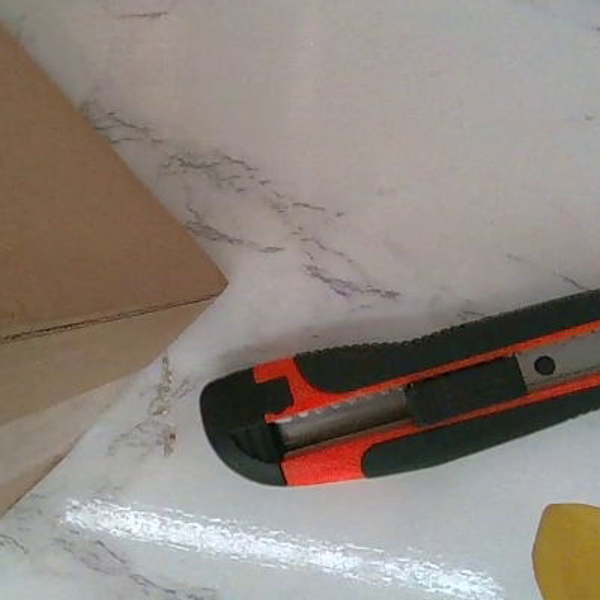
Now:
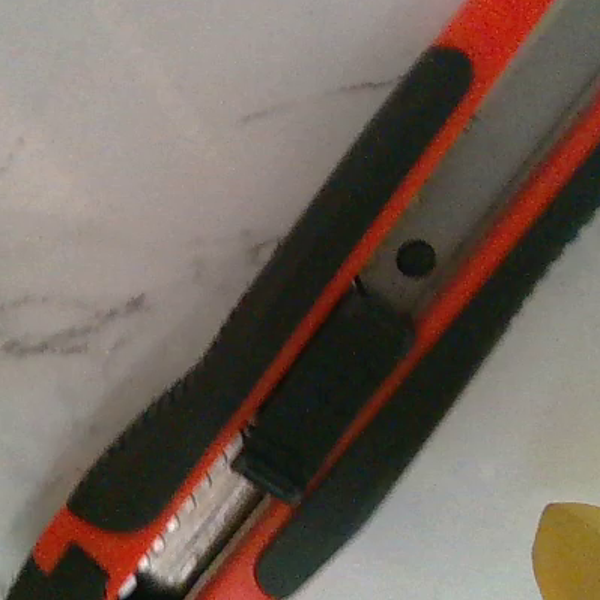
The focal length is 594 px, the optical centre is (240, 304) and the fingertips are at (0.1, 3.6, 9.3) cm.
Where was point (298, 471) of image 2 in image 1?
[434, 416]
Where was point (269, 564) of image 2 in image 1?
[374, 454]
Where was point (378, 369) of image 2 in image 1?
[499, 397]
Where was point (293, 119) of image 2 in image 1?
[529, 271]
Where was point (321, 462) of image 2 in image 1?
[444, 419]
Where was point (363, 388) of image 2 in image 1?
[487, 400]
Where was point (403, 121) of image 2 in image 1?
[577, 307]
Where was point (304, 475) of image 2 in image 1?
[434, 420]
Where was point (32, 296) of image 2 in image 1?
[344, 255]
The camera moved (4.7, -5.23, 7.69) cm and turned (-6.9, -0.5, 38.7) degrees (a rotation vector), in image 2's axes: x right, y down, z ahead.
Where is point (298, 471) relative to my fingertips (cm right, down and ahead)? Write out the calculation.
Same point in image 1: (434, 416)
Lens distortion: small
Without the rotation = (434, 416) rotated by (6.9, 0.5, -38.7) degrees = (443, 202)
Parallax in y = 202 − 471 = -269 px
Pixels from centre = 202 − 304 = -102 px
Depth = (focal length × move down − pixels from centre × move ahead) / parallax = (594 × (-5.23) − (-102) × 7.69) / (-269) = (-3106.62 − (-784.38)) / (-269) = -2322.24 / (-269) = 8.6 cm
Right of the camera = (x − centre x) × depth / focal length = (298 − 240) × 8.6 / 594 = 0.8 cm
Down from the camera = (y − centre y) × depth / focal length = (471 − 304) × 8.6 / 594 = 2.4 cm
Offset = (right, down, depth) − fingertips = (0.8, 2.4, 8.6) − (0.1, 3.6, 9.3) = (0.7, -1.2, -0.7) cm
Between the fingers? maybe
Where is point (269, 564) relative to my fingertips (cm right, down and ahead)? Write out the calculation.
Same point in image 1: (374, 454)
Lens distortion: small
Without the rotation = (374, 454) rotated by (6.9, 0.5, -38.7) degrees = (418, 269)
Parallax in y = 269 − 564 = -295 px
Pixels from centre = 269 − 304 = -35 px
Depth = (focal length × move down − pixels from centre × move ahead) / parallax = (594 × (-5.23) − (-35) × 7.69) / (-295) = (-3106.62 − (-269.15)) / (-295) = -2837.47 / (-295) = 9.6 cm
Right of the camera = (x − centre x) × depth / focal length = (269 − 240) × 9.6 / 594 = 0.5 cm
Down from the camera = (y − centre y) × depth / focal length = (564 − 304) × 9.6 / 594 = 4.2 cm
Offset = (right, down, depth) − fingertips = (0.5, 4.2, 9.6) − (0.1, 3.6, 9.3) = (0.4, 0.6, 0.3) cm
Between the fingers? yes
